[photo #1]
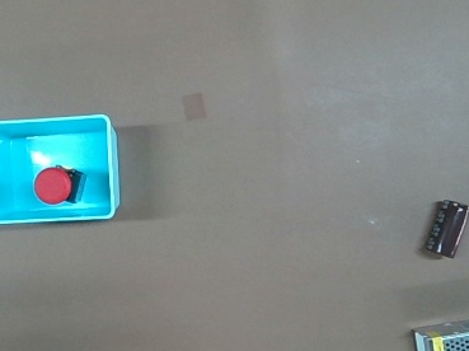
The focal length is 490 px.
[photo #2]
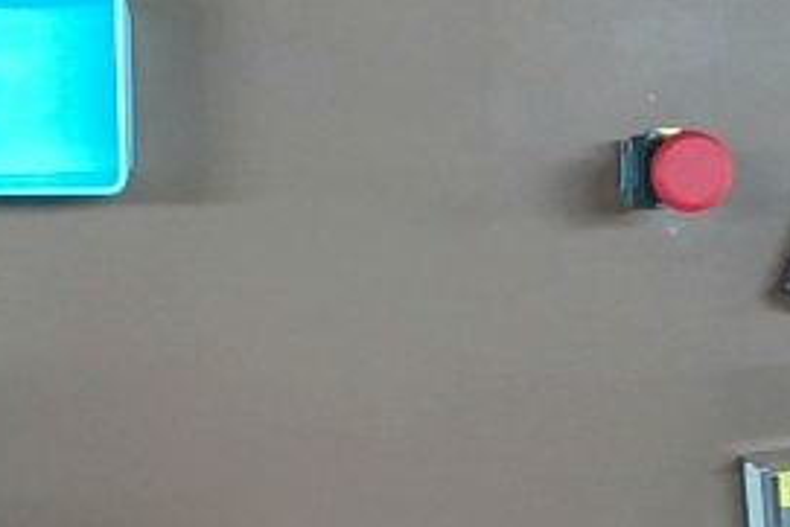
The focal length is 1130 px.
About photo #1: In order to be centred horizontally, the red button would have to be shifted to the right.
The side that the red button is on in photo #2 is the right.
